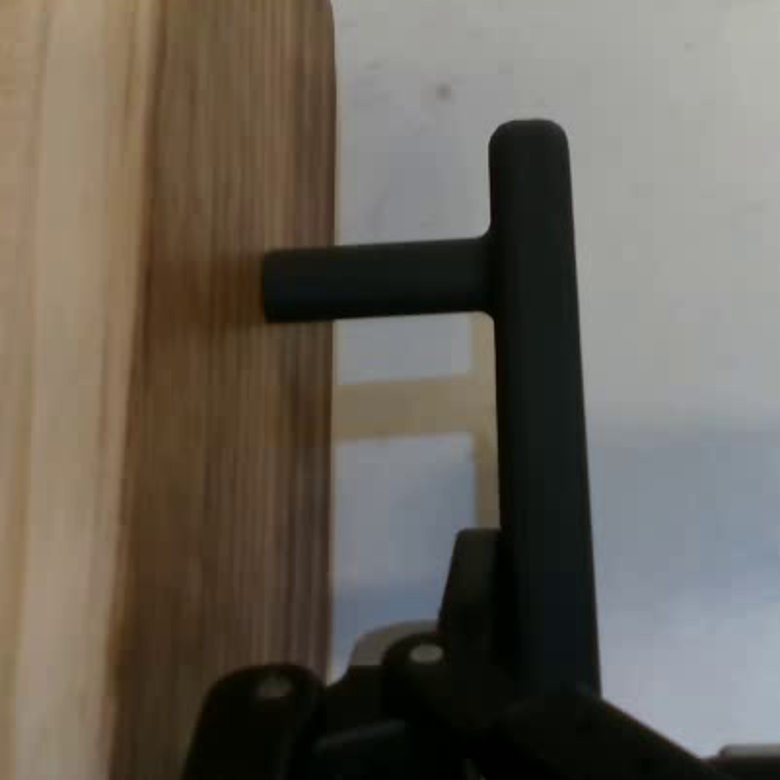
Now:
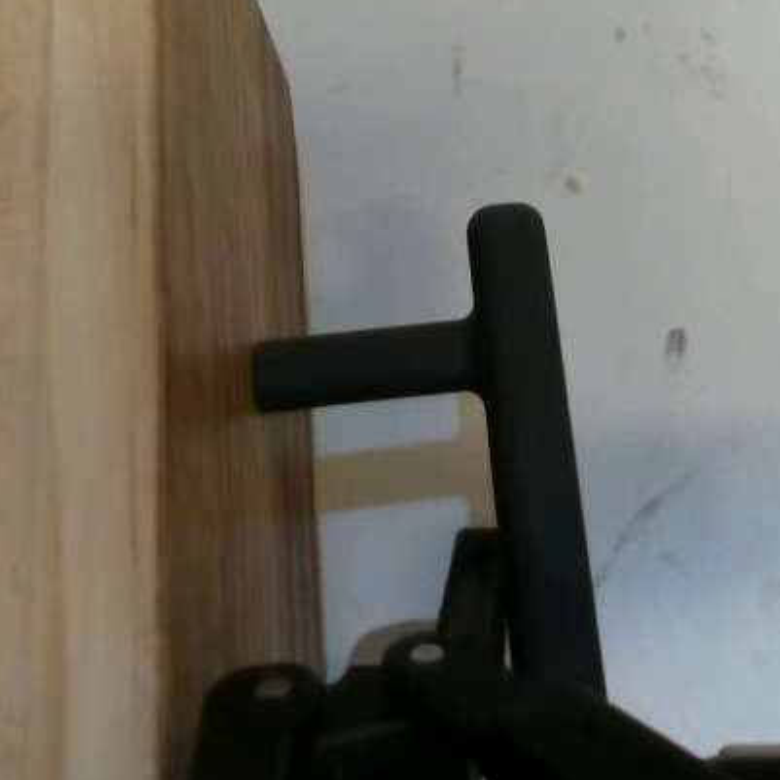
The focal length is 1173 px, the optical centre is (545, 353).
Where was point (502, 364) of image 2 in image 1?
moved
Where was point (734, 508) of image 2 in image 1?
out of view
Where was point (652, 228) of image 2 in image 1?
out of view
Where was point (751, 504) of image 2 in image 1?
out of view
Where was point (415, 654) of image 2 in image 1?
on the gripper
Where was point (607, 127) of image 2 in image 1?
out of view
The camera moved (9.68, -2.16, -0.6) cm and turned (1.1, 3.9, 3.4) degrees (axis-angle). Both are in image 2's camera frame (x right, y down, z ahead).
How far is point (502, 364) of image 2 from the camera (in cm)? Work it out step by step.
In image 1: it moved, so can't triangulate
Depth ≈ 19.2 cm
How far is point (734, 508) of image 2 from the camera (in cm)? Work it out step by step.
In image 1: out of view, so can't triangulate
Depth ≈ 26.4 cm
